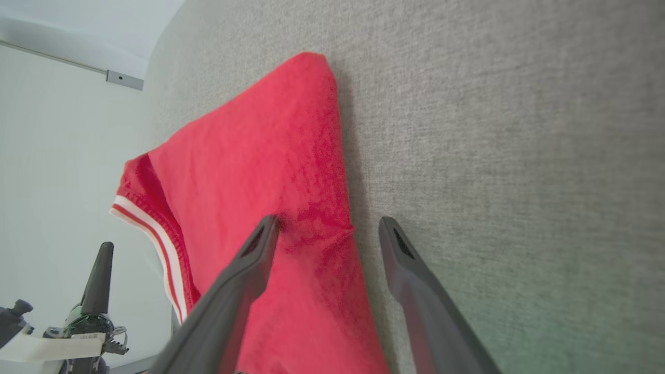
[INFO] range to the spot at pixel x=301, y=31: 15.1 centimetres.
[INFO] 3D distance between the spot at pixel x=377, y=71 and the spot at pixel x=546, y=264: 9.4 centimetres.
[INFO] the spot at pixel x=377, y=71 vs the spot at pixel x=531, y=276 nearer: The spot at pixel x=531, y=276.
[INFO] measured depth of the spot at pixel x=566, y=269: 7.1 centimetres.
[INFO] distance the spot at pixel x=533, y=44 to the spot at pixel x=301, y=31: 12.1 centimetres.
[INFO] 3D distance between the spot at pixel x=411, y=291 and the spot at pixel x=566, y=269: 4.5 centimetres.
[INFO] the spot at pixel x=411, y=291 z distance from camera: 7.4 centimetres.
